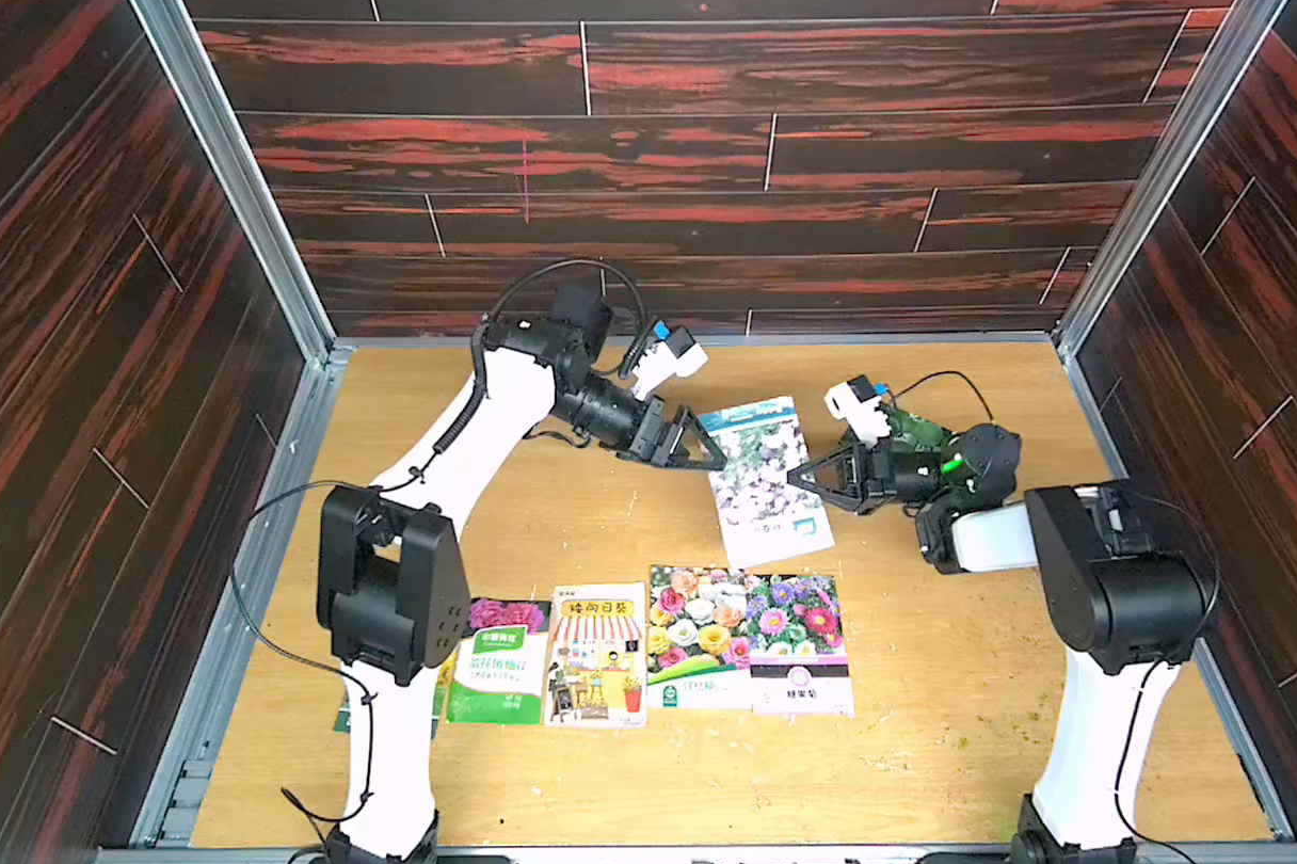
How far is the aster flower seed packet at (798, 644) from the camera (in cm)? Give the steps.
Edges: (749, 647), (846, 642)
True span ≈ 11.4 cm
Span in pixels = √((846 - 749)² + (647 - 642)²) = 97 px
Focal length ≈ 780 px
Distance from the camera = focal length · true span / span in pixels = 780 · 11.4 / 97 = 91.7 cm
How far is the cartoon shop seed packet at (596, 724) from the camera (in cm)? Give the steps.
Edges: (547, 725), (646, 724)
True span ≈ 11.0 cm
Span in pixels = √((646 - 547)² + (725 - 724)²) = 99 px
Distance from the camera = focal length · true span / span in pixels = 780 · 11.0 / 99 = 86.7 cm
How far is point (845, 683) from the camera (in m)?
0.89
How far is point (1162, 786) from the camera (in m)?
0.83
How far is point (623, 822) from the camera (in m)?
0.81
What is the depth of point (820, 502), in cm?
83.7
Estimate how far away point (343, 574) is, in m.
0.55
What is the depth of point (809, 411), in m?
0.88
